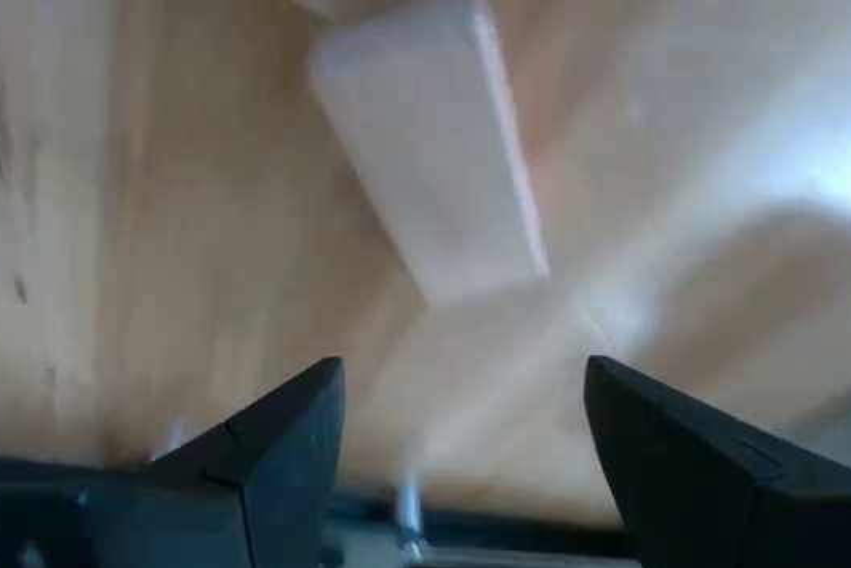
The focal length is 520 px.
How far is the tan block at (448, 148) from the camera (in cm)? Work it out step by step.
True span ~ 3.1 cm
Opposite edges: (359, 176), (515, 129)
Span in pixels = sqrt((515 - 359)**2 + (176 - 129)**2) = 163 px
Distance from the camera = focal length * true span / span in pixels = 520 * 3.1 / 163 = 9.9 cm
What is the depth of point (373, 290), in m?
0.147
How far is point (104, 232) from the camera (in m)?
0.125
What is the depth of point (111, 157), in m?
0.111
